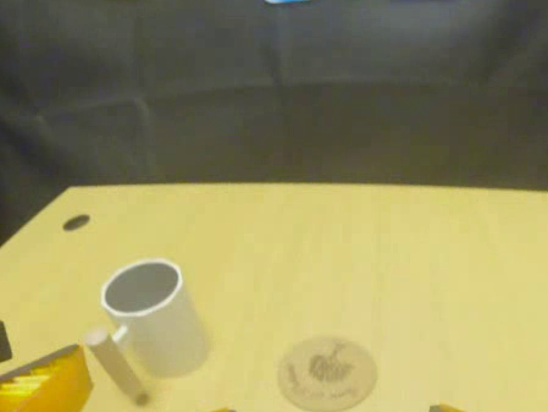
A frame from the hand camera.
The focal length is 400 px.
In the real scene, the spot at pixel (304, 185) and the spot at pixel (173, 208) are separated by 8.5 in, point to point.
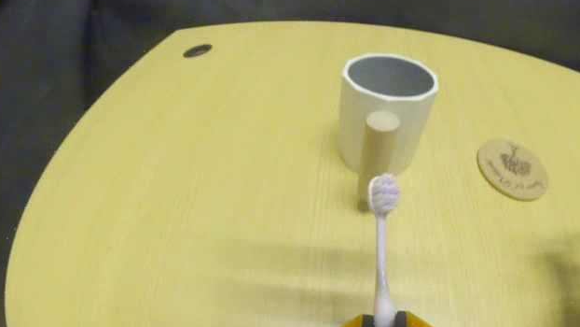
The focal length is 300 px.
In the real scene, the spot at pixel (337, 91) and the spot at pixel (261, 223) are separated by 9.0 in, point to point.
